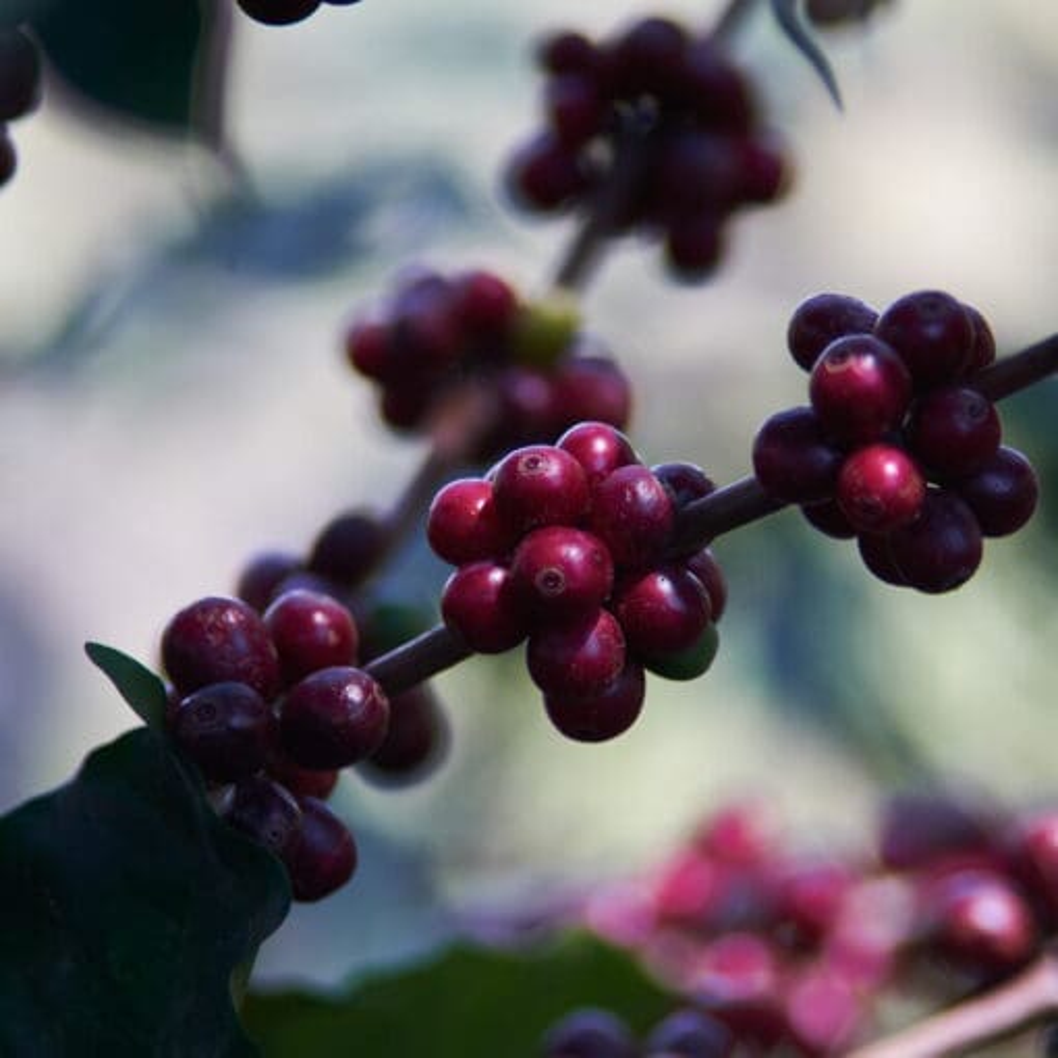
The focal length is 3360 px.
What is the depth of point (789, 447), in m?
0.425
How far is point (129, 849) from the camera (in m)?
0.439
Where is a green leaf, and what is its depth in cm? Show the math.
Location: (131, 683)
Edges: (94, 644), (164, 727)
Apparent size = √((164 − 94)² + (727 − 644)²) = 109 px
Real size ≈ 1.4 cm
Depth = focal length × real size / apparent size = 3360 × 1.4 / 109 = 43.2 cm
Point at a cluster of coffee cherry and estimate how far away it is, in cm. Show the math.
Location: (581, 573)
Edges: (498, 465), (669, 677)
Apparent size = √((669 − 498)² + (677 − 465)²) = 272 px
Real size ≈ 3.5 cm
Depth = focal length × real size / apparent size = 3360 × 3.5 / 272 = 43.2 cm
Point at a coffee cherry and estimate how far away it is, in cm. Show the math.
Location: (220, 648)
Edges: (162, 633), (279, 662)
Apparent size = √((279 − 162)² + (662 − 633)²) = 121 px
Real size ≈ 1.6 cm
Depth = focal length × real size / apparent size = 3360 × 1.6 / 121 = 44.4 cm
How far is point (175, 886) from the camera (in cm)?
43.9
